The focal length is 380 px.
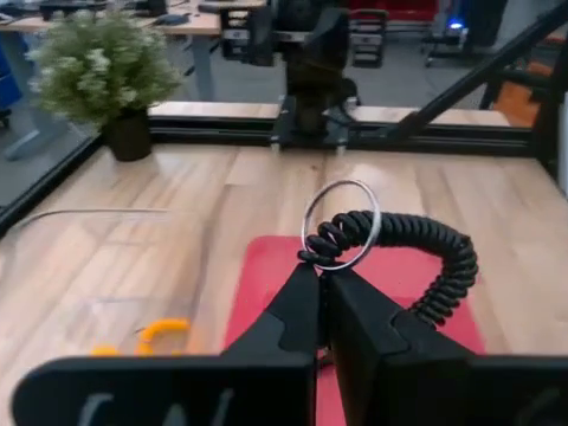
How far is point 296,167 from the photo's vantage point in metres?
0.60

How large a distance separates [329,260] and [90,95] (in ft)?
1.74

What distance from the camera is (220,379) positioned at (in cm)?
3.5

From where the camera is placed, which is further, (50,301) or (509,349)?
(50,301)

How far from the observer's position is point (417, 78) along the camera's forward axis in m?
3.21

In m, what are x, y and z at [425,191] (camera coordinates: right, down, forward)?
(0.204, -0.031, 0.548)

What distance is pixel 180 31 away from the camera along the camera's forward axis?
1785 millimetres

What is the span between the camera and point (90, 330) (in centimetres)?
37.2

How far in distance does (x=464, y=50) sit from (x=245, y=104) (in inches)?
152.68

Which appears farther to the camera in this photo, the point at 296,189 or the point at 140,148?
the point at 140,148

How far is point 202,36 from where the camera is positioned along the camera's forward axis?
176.4 centimetres

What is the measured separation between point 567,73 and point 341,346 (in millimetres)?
644

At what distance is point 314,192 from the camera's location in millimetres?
551

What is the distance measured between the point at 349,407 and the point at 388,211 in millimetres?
455

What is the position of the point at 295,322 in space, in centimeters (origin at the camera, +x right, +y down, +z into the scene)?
(0.2, 2.0, 7.0)

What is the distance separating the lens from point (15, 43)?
2.56 metres

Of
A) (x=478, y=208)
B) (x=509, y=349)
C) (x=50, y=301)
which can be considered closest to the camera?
(x=509, y=349)
